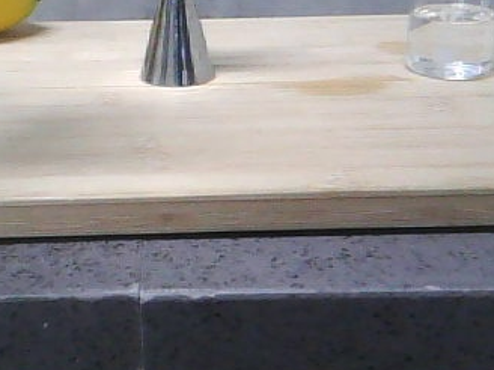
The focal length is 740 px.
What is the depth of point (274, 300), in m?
0.244
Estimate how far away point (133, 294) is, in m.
0.245
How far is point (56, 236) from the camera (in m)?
0.270
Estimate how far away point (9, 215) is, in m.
0.266
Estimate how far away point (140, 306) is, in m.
0.245
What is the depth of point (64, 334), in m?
0.249
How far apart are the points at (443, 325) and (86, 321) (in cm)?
11.9
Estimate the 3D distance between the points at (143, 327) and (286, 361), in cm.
5.0
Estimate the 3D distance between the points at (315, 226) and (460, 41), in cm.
16.1
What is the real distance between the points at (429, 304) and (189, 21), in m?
0.200
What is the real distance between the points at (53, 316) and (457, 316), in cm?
13.4
